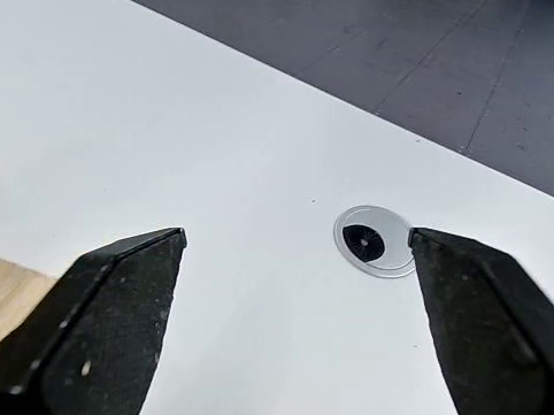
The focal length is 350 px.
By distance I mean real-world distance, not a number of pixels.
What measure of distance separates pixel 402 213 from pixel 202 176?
0.143 m

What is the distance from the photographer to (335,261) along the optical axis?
0.209 m

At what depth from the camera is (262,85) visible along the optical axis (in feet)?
1.089

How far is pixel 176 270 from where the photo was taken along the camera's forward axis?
99 mm

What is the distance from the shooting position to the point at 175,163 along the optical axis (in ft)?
0.825

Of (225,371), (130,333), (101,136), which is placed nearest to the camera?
(130,333)

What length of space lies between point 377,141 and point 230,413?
0.231 m

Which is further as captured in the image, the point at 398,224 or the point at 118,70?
the point at 118,70

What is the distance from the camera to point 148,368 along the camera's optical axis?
80 mm

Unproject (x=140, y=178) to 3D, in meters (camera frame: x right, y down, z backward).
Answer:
(-0.089, -0.019, -0.237)

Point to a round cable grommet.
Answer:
(375,244)

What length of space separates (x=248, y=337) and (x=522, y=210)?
22.8cm

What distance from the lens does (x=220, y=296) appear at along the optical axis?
187mm

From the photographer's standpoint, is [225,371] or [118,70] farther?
[118,70]

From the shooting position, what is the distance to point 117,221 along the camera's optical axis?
0.693 ft

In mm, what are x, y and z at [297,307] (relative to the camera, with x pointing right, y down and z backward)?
(11, 54, -187)

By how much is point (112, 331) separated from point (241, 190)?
0.178m

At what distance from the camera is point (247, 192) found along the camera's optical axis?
240 millimetres
